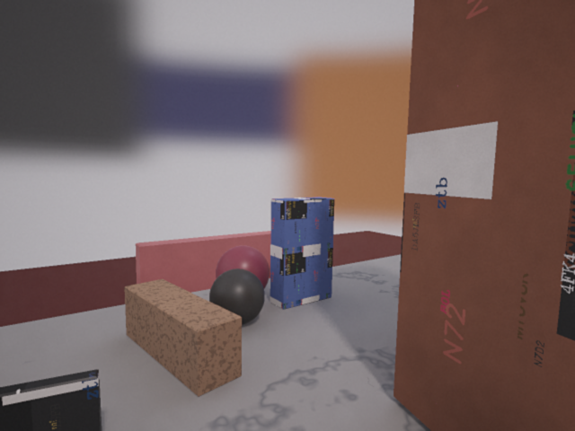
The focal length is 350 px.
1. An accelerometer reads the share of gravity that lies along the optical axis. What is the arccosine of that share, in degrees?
83°.
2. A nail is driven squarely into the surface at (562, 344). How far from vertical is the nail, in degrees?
90°.
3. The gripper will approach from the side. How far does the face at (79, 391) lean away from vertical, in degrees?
0°.
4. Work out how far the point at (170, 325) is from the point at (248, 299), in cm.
8 centimeters.
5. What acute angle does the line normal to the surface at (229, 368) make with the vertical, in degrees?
90°.
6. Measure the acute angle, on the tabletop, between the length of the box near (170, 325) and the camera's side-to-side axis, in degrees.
45°.
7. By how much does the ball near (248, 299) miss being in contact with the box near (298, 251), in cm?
3 centimeters.
